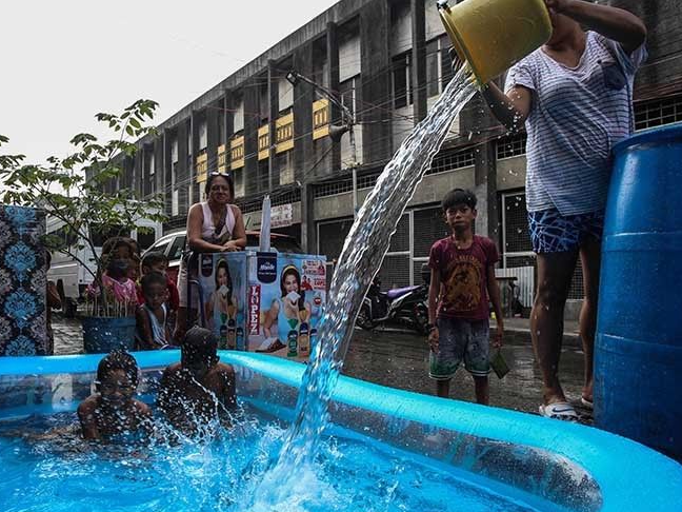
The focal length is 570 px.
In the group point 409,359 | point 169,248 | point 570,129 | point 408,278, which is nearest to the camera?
point 570,129

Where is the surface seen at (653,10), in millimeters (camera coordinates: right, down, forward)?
(5429, -4276, 9791)

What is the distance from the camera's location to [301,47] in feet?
60.2

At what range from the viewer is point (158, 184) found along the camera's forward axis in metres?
29.5

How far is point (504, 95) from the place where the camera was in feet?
8.41

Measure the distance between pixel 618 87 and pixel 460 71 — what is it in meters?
0.76

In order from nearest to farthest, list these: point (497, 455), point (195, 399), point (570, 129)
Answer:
point (497, 455) < point (570, 129) < point (195, 399)

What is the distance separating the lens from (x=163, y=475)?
8.04 ft

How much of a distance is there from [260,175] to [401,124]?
300 inches

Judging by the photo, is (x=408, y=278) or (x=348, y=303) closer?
(x=348, y=303)

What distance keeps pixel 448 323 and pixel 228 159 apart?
2073 cm

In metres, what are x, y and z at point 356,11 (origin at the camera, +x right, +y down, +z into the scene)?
(0.44, -6.97, 16.22)

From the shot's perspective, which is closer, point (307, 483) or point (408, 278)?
point (307, 483)

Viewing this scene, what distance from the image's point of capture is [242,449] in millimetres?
2800

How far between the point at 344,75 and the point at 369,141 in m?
2.77

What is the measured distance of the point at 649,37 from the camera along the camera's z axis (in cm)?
992

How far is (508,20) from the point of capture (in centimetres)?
205

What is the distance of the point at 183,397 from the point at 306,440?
104 cm

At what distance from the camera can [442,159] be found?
1370cm

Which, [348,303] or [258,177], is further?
[258,177]

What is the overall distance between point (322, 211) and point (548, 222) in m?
14.9

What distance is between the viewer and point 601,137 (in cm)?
244

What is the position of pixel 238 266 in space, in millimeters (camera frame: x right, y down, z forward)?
(-755, 73, 4252)
